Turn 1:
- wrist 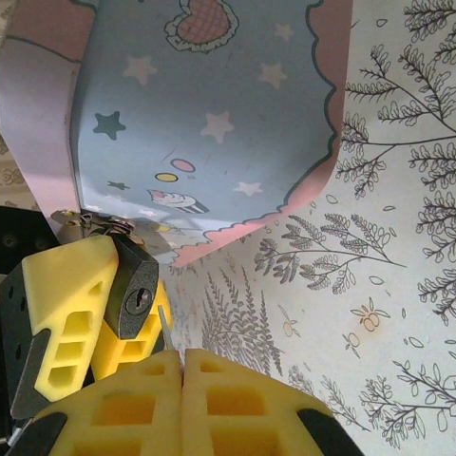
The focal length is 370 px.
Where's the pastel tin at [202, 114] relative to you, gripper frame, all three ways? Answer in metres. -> 0.005 m to the right, 0.060 m up and 0.013 m forward
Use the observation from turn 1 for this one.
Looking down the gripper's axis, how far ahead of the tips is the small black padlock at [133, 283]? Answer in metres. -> 0.041 m
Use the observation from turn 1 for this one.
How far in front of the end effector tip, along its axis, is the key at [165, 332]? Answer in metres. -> 0.051 m
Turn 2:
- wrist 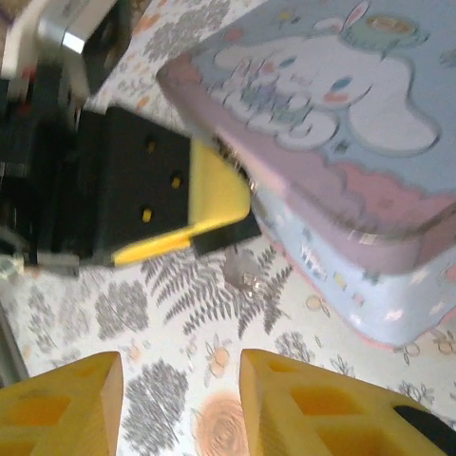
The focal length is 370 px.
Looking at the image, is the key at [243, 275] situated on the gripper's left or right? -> Right
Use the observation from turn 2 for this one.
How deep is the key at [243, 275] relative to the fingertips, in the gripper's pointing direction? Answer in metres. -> 0.143 m
